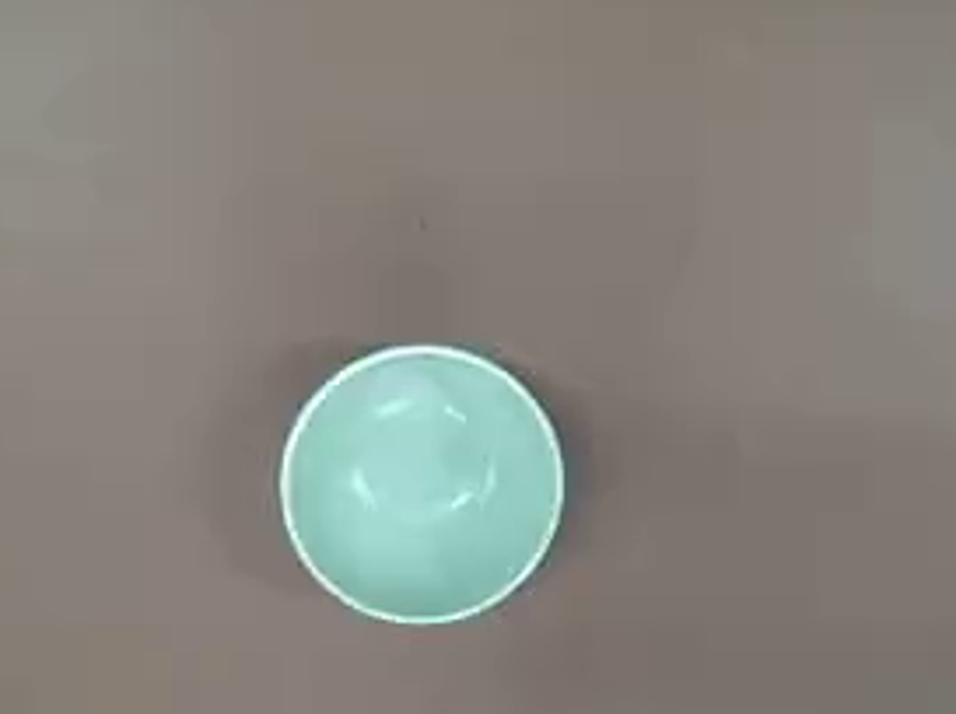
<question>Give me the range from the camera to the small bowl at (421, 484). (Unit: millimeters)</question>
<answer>618 mm</answer>
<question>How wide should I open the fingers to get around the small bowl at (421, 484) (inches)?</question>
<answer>5.0 in</answer>
